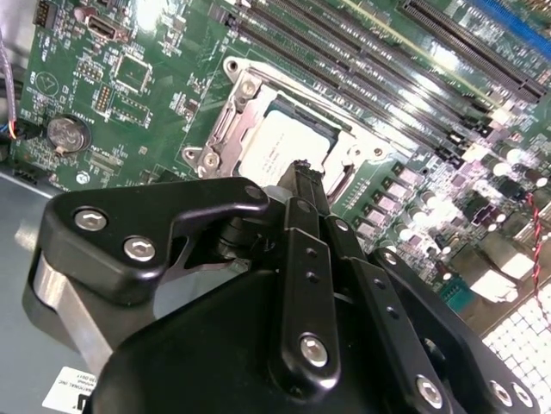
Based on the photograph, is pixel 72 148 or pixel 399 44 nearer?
pixel 399 44

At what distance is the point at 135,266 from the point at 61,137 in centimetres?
16.1

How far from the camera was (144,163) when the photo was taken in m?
0.20

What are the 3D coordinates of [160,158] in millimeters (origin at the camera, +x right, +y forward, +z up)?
(-67, 201, 27)

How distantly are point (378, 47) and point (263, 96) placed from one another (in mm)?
62

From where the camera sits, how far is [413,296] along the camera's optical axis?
0.347 ft

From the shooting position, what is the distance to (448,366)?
9.2cm

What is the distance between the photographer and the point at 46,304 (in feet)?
0.25

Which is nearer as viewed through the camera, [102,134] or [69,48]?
[69,48]

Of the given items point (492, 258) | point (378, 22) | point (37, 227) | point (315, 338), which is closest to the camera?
point (315, 338)

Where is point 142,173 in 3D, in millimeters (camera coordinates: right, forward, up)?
(-79, 205, 18)

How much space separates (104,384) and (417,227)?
0.20 metres

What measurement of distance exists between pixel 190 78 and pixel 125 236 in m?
0.13

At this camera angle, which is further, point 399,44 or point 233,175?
point 233,175

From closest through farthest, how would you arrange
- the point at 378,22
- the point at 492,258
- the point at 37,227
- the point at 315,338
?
1. the point at 315,338
2. the point at 378,22
3. the point at 37,227
4. the point at 492,258

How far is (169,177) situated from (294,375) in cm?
16.1

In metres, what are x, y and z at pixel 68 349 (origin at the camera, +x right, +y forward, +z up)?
(-0.088, 0.144, -0.062)

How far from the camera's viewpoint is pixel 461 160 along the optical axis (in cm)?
18.0

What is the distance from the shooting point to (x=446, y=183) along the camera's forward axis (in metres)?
0.20

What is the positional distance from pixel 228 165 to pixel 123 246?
0.13 metres

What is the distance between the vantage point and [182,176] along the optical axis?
0.21m

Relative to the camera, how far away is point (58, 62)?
17.8cm

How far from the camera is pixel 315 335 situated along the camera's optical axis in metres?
0.07
